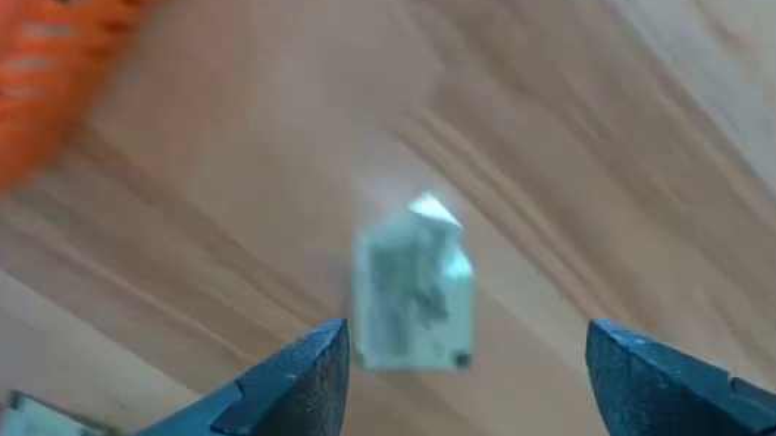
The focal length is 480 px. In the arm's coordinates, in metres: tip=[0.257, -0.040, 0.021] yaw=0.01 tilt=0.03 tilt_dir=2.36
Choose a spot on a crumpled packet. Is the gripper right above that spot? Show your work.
Crumpled packet: pixel (415, 289)
Spot straight below the gripper: (468, 279)
Error right in the picture ≈ -0.016 m
Error up in the picture ≈ -0.003 m
Picture right, in the arm's axes = (cos(yaw), sin(yaw)) = (cos(0.01), sin(0.01)) = (1.000, 0.010)
Picture up, in the arm's axes = (-sin(yaw), cos(yaw)) = (-0.010, 1.000)
Move = error right × picture right + error up × picture up = -0.016 × (1.000, 0.010) + (-0.003) × (-0.010, 1.000) = (-0.016, -0.003) m
New position = tip + move = (0.257, -0.040) + (-0.016, -0.003) = (0.241, -0.043) m
Distance to move = √((-0.016)² + (-0.003)²) = 0.016 m
Lined up (within 0.02 m)? 0.016 < 0.02, so yes
